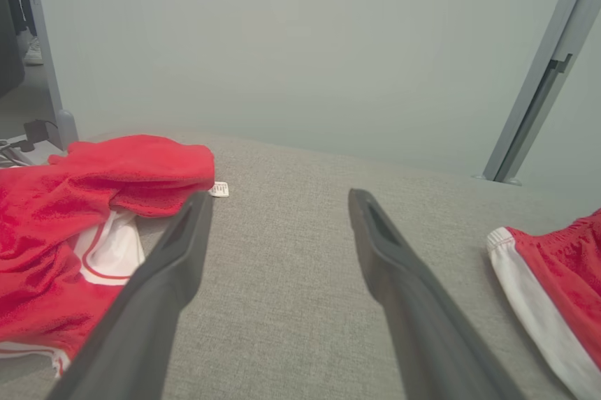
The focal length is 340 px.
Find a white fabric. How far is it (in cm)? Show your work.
Position in the image: (561, 349)
Edge pixels: (533, 340), (563, 319)
Span in the image = √((563 - 533)² + (340 - 319)²) = 37 px
Actual span ≈ 2.4 cm
Distance = focal length · actual span / span in the image = 340 · 2.4 / 37 = 22.1 cm
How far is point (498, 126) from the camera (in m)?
0.669
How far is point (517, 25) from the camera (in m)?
0.578
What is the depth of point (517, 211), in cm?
36.7
